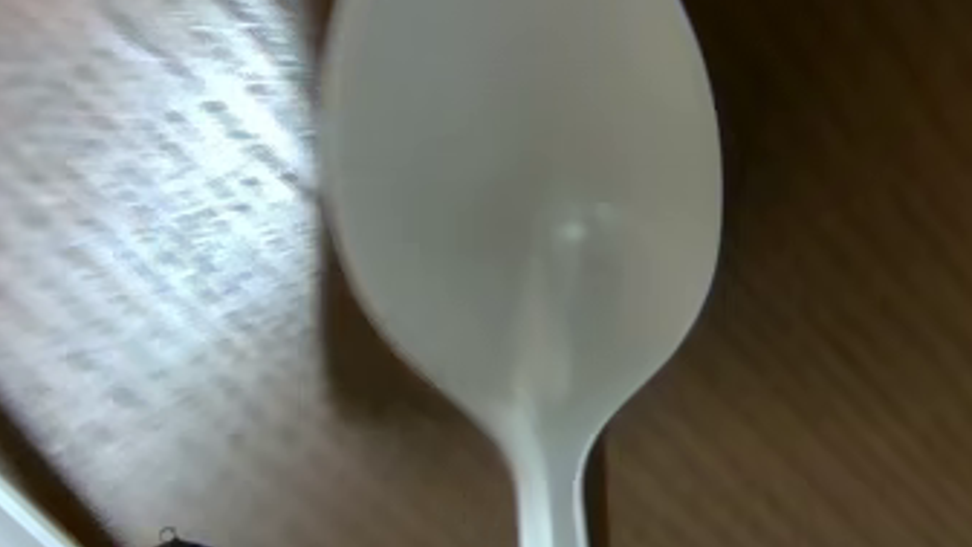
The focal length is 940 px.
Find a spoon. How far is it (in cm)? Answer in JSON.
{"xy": [522, 125], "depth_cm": 9.3}
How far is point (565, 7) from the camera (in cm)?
8.8
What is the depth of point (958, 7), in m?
0.094
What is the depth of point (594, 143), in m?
0.094
